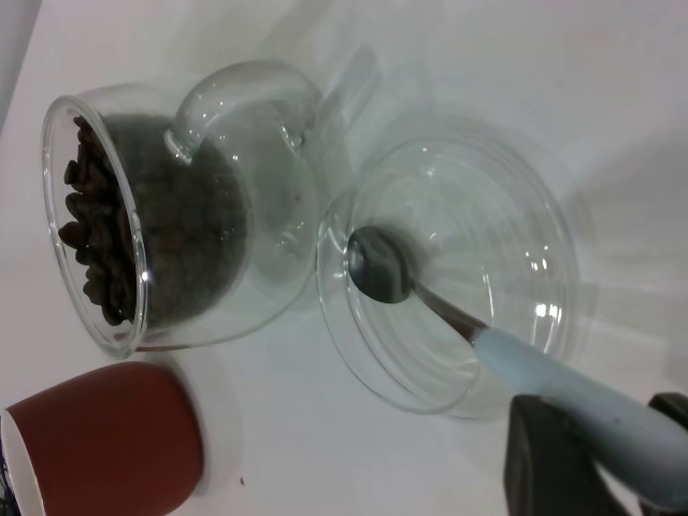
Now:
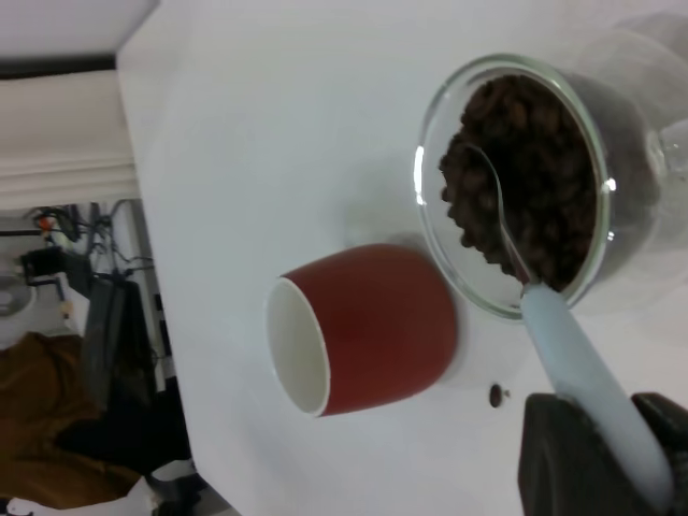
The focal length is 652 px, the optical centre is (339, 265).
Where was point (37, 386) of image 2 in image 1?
out of view
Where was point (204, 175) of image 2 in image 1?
[23, 353]
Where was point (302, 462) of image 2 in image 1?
out of view
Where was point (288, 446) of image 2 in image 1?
out of view
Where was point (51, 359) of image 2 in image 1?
out of view
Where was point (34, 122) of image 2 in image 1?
out of view
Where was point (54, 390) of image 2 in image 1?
out of view
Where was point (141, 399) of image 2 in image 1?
out of view
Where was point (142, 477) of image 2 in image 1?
out of view
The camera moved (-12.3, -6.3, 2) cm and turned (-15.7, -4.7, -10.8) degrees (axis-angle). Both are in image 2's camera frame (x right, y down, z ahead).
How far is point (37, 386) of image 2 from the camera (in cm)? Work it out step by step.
In image 1: out of view, so can't triangulate
Estimated depth ≈ 211.2 cm
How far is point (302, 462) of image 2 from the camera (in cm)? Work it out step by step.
In image 1: out of view, so can't triangulate
Estimated depth ≈ 60.9 cm
